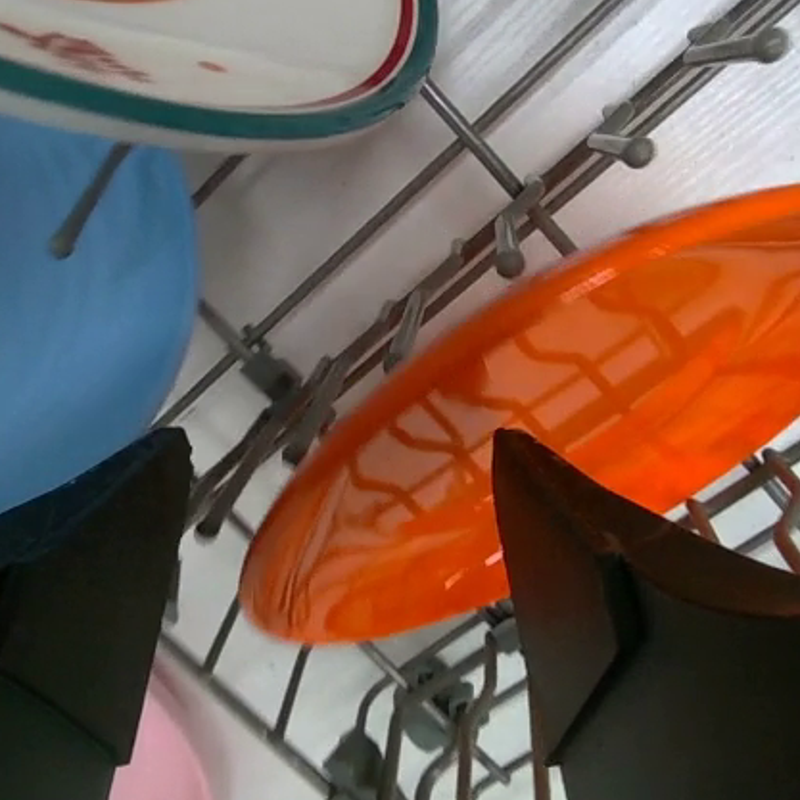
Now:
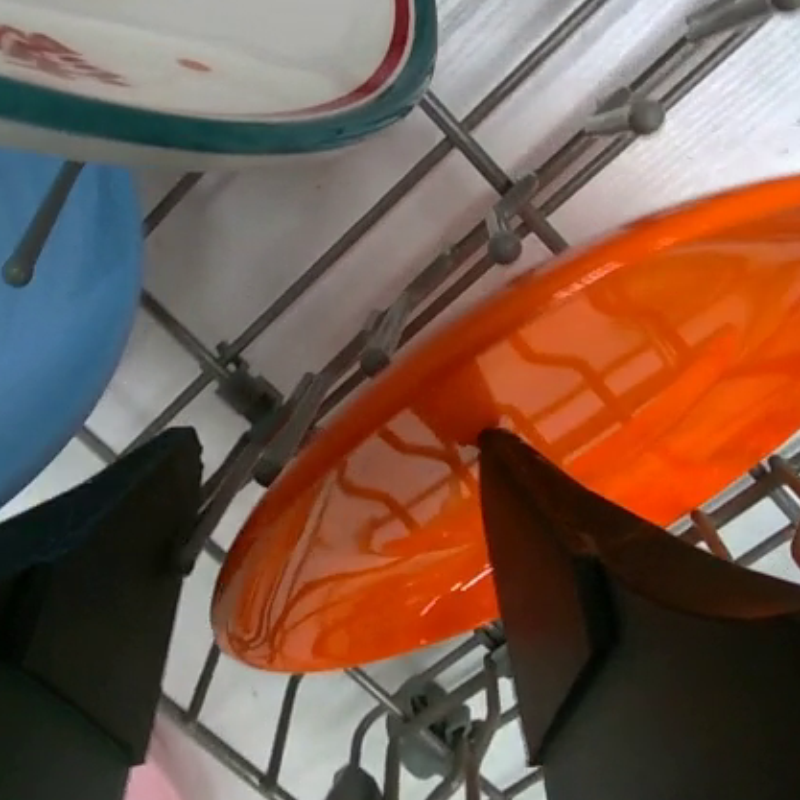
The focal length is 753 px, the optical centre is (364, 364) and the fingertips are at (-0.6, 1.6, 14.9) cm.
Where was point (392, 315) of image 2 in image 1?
[409, 309]
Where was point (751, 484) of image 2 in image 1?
[744, 475]
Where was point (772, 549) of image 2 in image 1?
[766, 539]
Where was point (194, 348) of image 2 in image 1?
[223, 329]
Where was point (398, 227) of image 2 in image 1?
[414, 224]
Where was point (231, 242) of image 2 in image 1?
[262, 232]
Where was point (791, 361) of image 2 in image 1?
[784, 361]
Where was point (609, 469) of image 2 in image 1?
[609, 459]
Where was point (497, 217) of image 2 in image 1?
[506, 225]
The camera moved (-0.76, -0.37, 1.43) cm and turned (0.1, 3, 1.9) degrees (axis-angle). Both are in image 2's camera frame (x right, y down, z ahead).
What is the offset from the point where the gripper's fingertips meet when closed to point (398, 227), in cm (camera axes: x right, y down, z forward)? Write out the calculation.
In image 1: (414, 224)
Lens distortion: small
Corrected for the turn = (414, 224) rotated by (-0.1, -3, -1.9) degrees = (370, 225)
Parallax in x = 370 − 398 = -28 px
Pixels from centre = 370 − 364 = 6 px
Depth = (focal length × move right − pixels from centre × move ahead) / parallax = (753 × (-0.76) − 6 × 1.43) / (-28) = (-572.28 − 8.58) / (-28) = -580.86 / (-28) = 20.7 cm
Right of the camera = (x − centre x) × depth / focal length = (398 − 364) × 20.7 / 753 = 0.9 cm
Down from the camera = (y − centre y) × depth / focal length = (227 − 364) × 20.7 / 753 = -3.8 cm
From the fingertips = (right, down, depth) − fingertips = (0.9, -3.8, 20.7) − (-0.6, 1.6, 14.9) = (1.5, -5.4, 5.8) cm
Between the fingers? no
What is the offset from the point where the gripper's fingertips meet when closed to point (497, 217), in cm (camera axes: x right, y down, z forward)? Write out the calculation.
In image 1: (506, 225)
Lens distortion: small
Corrected for the turn = (506, 225) rotated by (-0.1, -3, -1.9) degrees = (461, 224)
Parallax in x = 461 − 497 = -36 px
Pixels from centre = 461 − 364 = 97 px
Depth = (focal length × move right − pixels from centre × move ahead) / parallax = (753 × (-0.76) − 97 × 1.43) / (-36) = (-572.28 − 138.71) / (-36) = -710.99 / (-36) = 19.7 cm
Right of the camera = (x − centre x) × depth / focal length = (497 − 364) × 19.7 / 753 = 3.5 cm
Down from the camera = (y − centre y) × depth / focal length = (217 − 364) × 19.7 / 753 = -3.8 cm
From the fingertips = (right, down, depth) − fingertips = (3.5, -3.8, 19.7) − (-0.6, 1.6, 14.9) = (4.1, -5.4, 4.8) cm
Between the fingers? no
